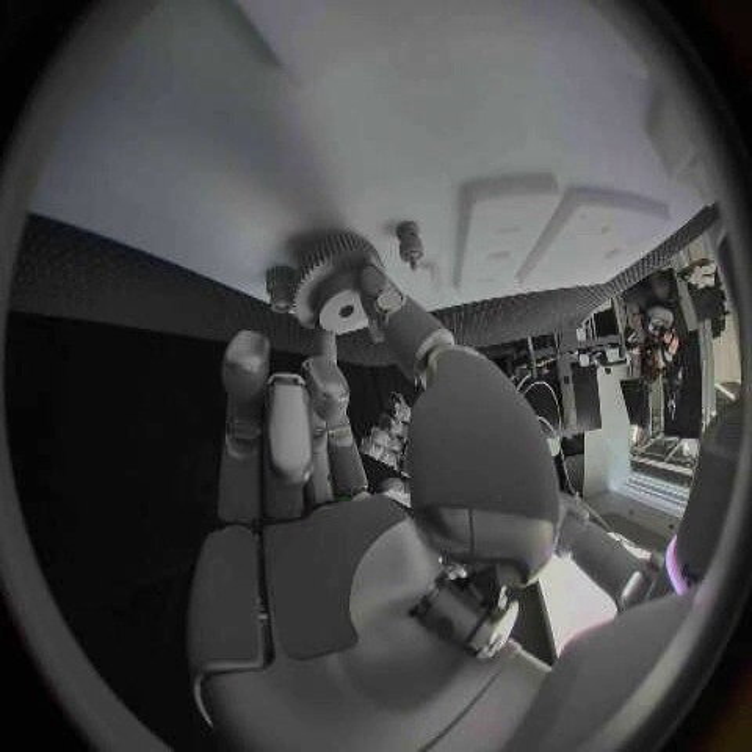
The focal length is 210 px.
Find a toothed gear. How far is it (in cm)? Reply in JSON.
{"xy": [332, 262], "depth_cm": 10.8}
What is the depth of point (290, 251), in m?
0.12
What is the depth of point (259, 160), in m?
0.06
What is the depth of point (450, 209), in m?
0.10
